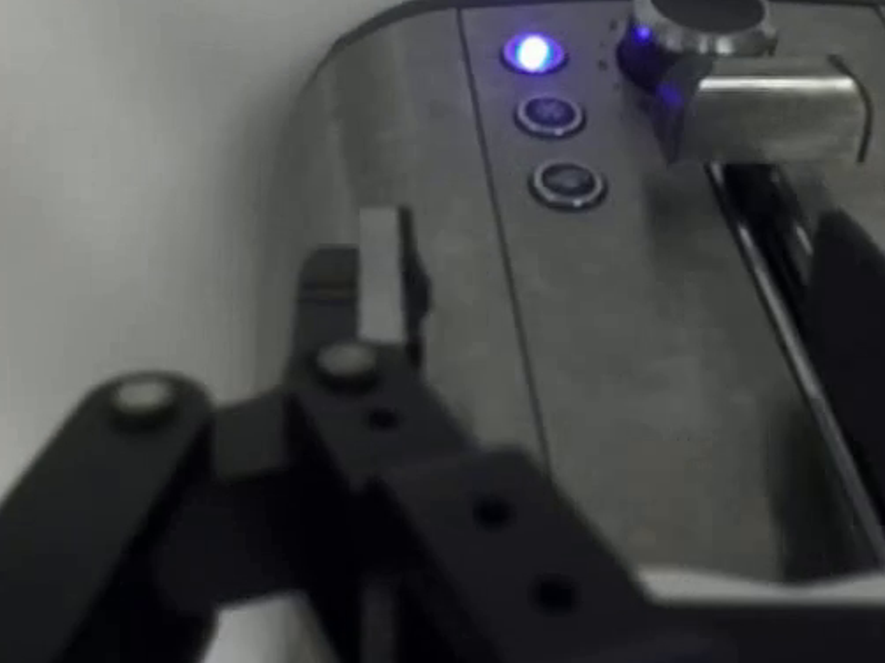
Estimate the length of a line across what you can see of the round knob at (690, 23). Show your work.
Real size ≈ 2.7 cm
Endpoints: (620, 44), (765, 1)
Size in pixels = sqrt((765 - 620)^2 + (44 - 1)^2) = 151 px
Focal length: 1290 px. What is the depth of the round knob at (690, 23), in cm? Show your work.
Distance from the camera = focal length * real size / size in pixels = 1290 * 2.7 / 151 = 23.1 cm
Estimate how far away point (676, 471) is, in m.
0.16
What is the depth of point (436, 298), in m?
0.19
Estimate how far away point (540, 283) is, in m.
0.19
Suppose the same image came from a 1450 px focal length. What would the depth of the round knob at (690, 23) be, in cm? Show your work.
Distance from the camera = focal length * real size / size in pixels = 1450 * 2.7 / 151 = 25.9 cm
